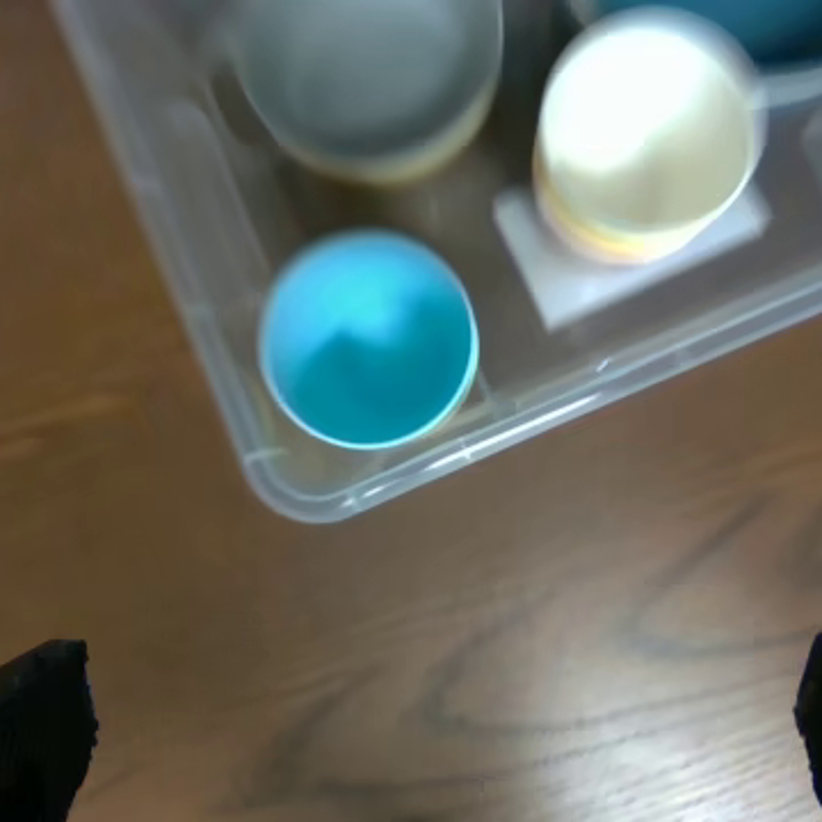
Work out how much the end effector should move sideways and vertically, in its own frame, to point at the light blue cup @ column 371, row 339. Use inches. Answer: 1.0 in left; 1.5 in down
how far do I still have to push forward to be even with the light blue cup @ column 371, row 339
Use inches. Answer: 8.8 in
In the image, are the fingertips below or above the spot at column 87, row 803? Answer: above
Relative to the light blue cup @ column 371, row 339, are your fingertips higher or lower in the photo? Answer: lower
